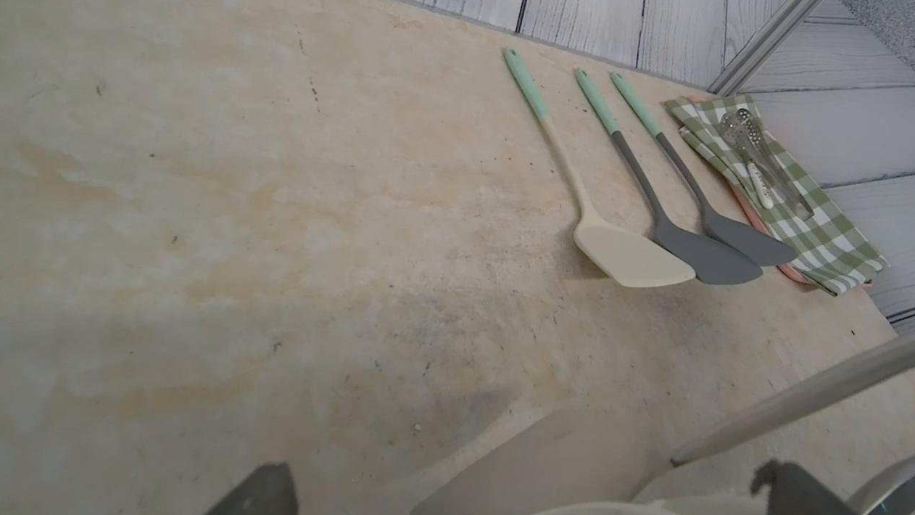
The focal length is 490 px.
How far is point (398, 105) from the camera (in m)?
0.40
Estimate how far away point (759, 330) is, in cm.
48.1
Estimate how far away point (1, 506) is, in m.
0.17
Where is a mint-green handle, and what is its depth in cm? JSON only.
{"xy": [581, 75], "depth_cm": 58.9}
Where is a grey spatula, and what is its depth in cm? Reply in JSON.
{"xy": [722, 268], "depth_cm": 45.0}
